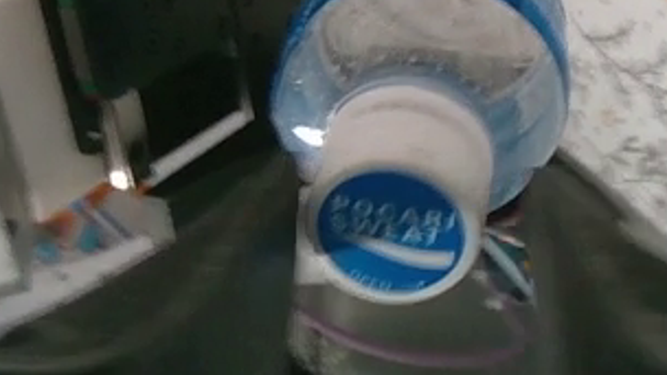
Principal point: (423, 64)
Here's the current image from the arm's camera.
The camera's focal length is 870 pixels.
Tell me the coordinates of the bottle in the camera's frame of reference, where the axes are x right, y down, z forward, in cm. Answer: (0.0, 0.4, 15.1)
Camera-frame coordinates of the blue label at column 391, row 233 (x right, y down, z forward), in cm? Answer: (-0.5, 2.7, 13.9)
